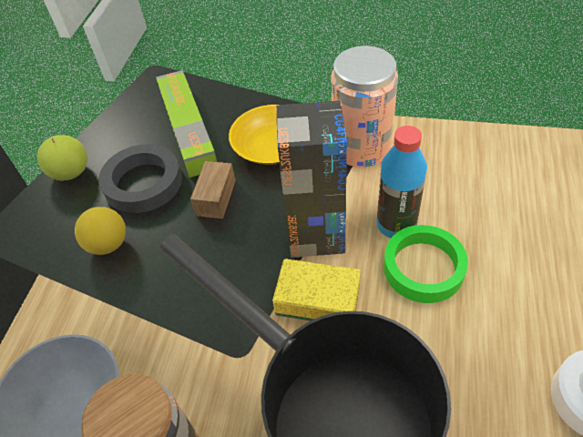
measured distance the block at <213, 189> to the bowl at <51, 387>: 30 cm.
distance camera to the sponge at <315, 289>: 63 cm.
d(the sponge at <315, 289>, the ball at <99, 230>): 28 cm.
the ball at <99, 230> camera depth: 68 cm.
